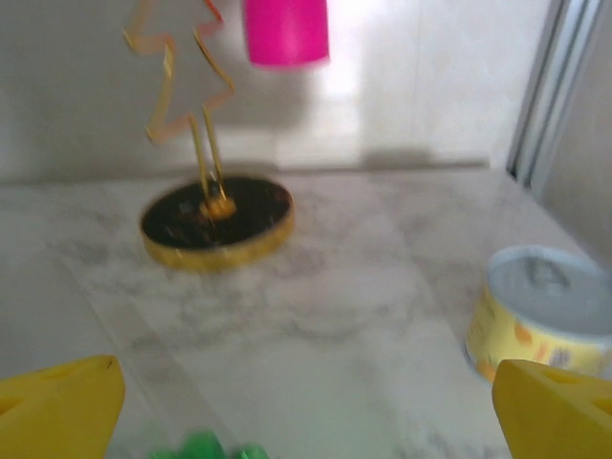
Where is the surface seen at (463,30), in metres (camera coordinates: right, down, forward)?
(0.177, -0.227, 0.418)

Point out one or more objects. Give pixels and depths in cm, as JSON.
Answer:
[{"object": "short can", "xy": [540, 310], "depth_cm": 20.2}, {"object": "pink cup", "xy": [285, 29], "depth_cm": 33.7}]

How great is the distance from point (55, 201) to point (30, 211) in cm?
2.9

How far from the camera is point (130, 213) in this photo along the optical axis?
1.381 feet

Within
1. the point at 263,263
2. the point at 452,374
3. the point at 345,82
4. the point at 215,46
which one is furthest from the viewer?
the point at 345,82

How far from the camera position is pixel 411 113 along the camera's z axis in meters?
0.472

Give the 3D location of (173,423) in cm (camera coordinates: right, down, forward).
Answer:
(-7.8, 11.2, 22.0)

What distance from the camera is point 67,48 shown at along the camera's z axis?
41.8cm

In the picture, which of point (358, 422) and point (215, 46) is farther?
point (215, 46)

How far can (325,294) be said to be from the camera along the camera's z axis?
0.998 feet

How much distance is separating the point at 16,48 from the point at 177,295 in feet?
1.160

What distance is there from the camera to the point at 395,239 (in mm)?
361

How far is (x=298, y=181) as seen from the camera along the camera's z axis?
0.469 m

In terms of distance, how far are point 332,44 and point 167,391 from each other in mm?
384

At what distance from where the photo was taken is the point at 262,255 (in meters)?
0.343

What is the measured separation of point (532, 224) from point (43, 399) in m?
0.411

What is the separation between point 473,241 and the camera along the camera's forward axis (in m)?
0.353

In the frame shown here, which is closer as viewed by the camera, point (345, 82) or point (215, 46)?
point (215, 46)
